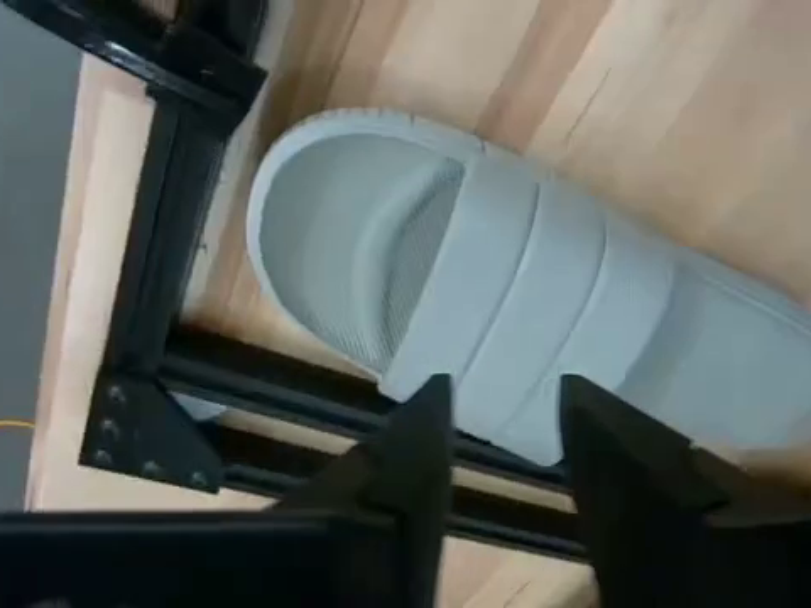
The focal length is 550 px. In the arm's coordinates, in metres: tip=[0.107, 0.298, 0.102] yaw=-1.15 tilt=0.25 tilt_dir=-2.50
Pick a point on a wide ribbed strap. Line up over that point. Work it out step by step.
Wide ribbed strap: at (539, 296)
Where the gripper would land: (489, 254)
Offset right in the picture ≈ 0.015 m
Offset up in the picture ≈ -0.013 m
Picture right, in the arm's axes = (cos(yaw), sin(yaw)) = (cos(-1.15), sin(-1.15)) = (0.408, -0.913)
Picture up, in the arm's axes = (-sin(yaw), cos(yaw)) = (0.913, 0.408)
Move = offset right × picture right + offset up × picture up = 0.015 × (0.408, -0.913) + (-0.013) × (0.913, 0.408) = (-0.006, -0.019) m
New position = tip + move = (0.107, 0.298) + (-0.006, -0.019) = (0.101, 0.279) m
Length of the move = √((-0.006)² + (-0.019)²) = 0.01992 m
Lined up to begin with (within 0.02 m)? 0.01992 < 0.02, so yes
